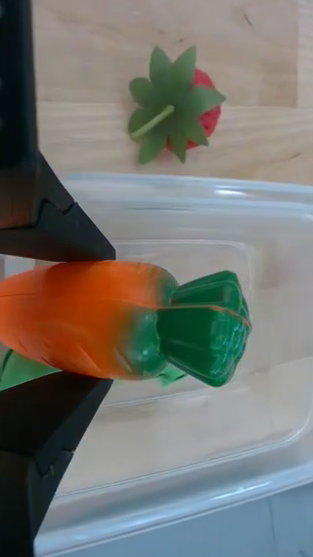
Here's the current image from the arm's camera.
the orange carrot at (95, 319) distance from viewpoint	7.8 cm
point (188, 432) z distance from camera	17.1 cm
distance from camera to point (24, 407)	7.9 cm
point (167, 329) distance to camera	7.6 cm
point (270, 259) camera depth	17.4 cm
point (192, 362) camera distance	7.5 cm
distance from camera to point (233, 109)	15.7 cm
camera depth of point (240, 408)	18.0 cm
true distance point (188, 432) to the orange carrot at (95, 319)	12.4 cm
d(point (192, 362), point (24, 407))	4.4 cm
